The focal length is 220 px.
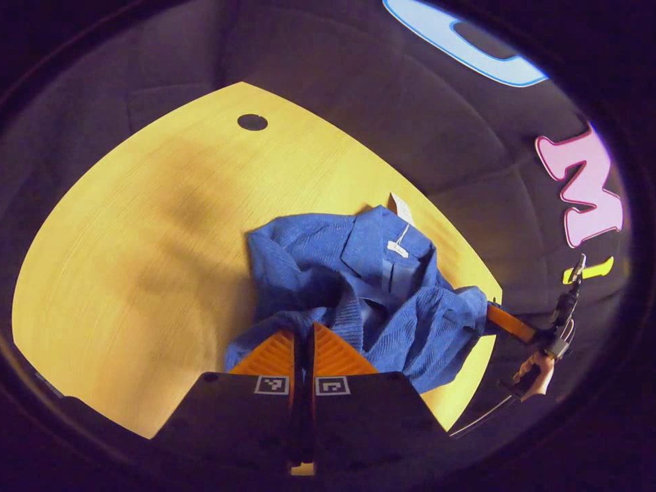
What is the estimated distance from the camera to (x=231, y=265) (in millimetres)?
260

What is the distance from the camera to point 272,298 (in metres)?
0.230

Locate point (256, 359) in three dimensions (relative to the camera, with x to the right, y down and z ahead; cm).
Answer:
(-3.4, 6.5, 9.1)

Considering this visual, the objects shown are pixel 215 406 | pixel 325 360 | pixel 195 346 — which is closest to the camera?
pixel 215 406

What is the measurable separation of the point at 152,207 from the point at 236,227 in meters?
0.132

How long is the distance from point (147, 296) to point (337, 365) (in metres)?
0.251

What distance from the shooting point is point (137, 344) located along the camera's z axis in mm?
168

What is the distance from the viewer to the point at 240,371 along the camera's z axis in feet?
0.261

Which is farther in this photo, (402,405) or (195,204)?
(195,204)

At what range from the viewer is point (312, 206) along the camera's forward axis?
1.100 feet

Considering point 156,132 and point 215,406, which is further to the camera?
point 156,132

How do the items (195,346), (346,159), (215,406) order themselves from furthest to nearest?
1. (346,159)
2. (195,346)
3. (215,406)

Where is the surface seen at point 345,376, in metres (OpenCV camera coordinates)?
(0.009, 0.061, 0.076)

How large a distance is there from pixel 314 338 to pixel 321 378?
0.144ft

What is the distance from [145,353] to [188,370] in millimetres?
63

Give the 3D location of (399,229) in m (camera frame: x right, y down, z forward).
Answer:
(0.123, -0.031, 0.361)

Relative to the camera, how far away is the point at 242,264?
0.266 m

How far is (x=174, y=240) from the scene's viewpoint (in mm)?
233

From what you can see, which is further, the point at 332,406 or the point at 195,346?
the point at 195,346

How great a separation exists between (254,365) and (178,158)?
349mm

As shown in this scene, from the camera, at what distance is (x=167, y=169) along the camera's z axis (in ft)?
0.819

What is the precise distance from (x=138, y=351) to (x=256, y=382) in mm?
248

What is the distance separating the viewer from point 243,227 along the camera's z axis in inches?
11.06
